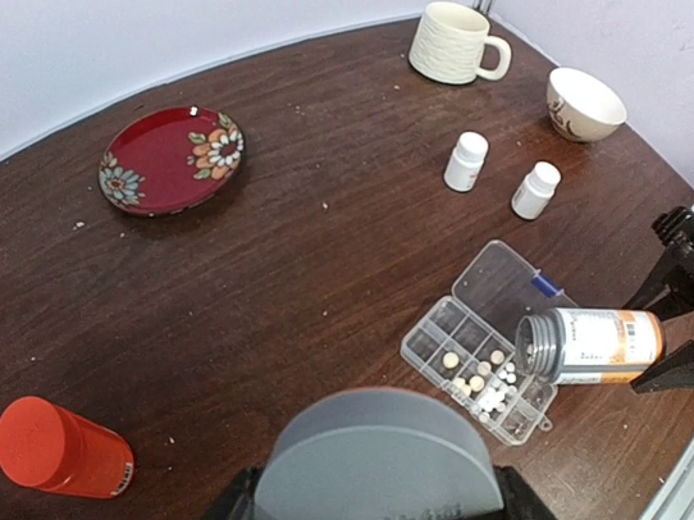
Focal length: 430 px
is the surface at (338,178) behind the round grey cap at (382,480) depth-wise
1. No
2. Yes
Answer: 2.
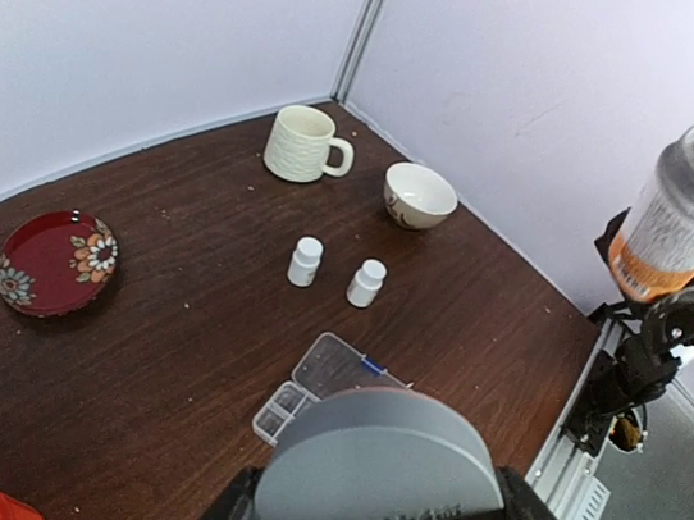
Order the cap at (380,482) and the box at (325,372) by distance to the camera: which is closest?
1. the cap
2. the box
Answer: 1.
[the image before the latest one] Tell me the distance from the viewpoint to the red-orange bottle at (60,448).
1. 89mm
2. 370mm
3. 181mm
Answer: 3.
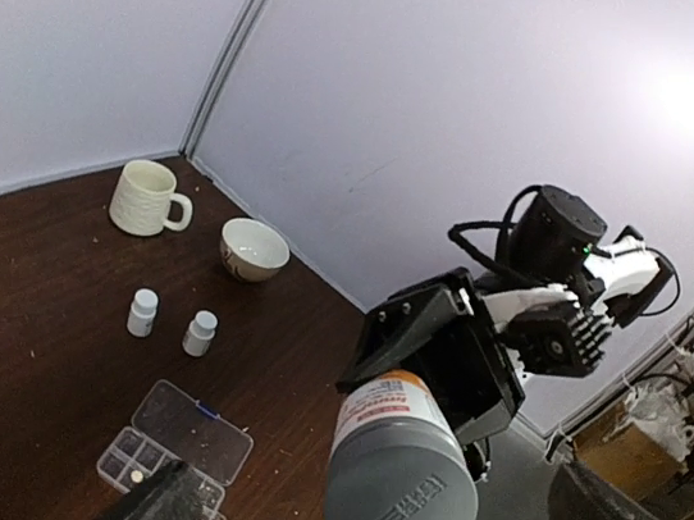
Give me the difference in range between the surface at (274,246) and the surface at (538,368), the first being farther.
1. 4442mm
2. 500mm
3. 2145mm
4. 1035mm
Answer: 2.
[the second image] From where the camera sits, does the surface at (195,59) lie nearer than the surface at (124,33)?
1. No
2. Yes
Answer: 1.
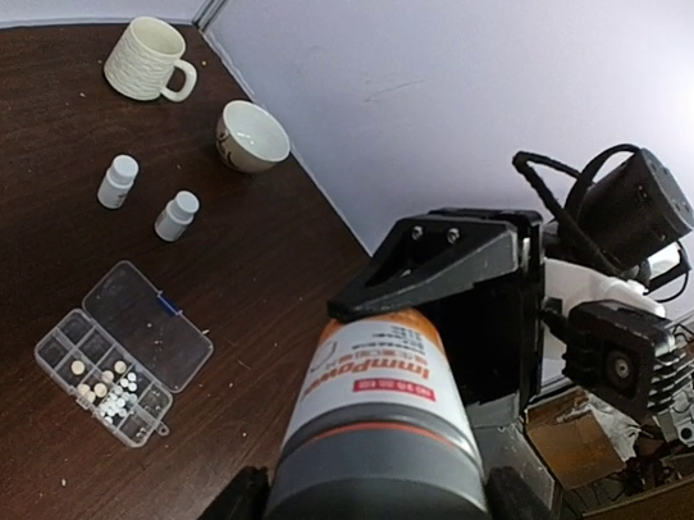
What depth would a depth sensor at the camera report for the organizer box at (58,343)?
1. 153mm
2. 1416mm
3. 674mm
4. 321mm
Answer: 4.
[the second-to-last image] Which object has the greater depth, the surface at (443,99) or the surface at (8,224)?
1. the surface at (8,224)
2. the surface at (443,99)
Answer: 2.
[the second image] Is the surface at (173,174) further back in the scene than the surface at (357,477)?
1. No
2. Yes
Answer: 2.
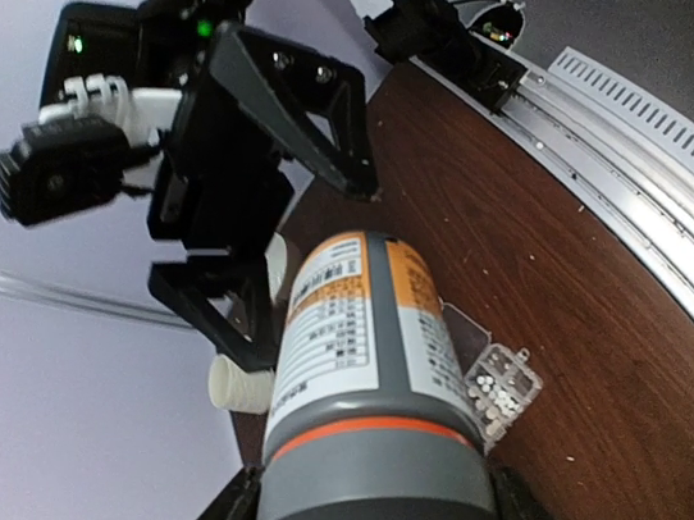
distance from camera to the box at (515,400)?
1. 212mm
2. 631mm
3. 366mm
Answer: 3.
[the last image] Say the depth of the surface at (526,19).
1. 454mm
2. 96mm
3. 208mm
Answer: 1.
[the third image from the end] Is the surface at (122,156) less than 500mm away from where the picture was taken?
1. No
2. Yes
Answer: 1.
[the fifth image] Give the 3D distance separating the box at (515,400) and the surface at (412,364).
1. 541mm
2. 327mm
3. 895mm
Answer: 2.
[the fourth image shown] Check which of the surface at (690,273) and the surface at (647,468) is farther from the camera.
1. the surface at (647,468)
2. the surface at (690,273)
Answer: 1.
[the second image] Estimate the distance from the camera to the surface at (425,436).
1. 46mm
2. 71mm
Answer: 2.
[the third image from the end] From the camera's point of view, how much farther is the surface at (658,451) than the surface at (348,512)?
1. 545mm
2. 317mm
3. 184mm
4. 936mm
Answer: 1.
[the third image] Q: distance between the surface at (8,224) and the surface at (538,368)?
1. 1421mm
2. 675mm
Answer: 2.
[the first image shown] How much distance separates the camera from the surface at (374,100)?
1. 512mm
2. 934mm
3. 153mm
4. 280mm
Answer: 1.
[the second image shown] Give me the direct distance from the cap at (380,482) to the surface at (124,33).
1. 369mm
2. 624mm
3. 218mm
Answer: 2.
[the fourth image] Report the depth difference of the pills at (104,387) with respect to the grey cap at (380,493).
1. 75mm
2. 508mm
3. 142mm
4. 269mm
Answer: 4.
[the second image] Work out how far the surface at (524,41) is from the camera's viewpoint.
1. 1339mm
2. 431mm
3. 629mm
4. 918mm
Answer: 3.
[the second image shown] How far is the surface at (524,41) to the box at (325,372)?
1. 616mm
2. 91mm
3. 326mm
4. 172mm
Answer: 1.
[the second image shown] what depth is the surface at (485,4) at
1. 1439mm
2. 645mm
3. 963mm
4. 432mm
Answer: 2.
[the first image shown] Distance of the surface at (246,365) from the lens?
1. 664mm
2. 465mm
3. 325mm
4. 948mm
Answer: 3.
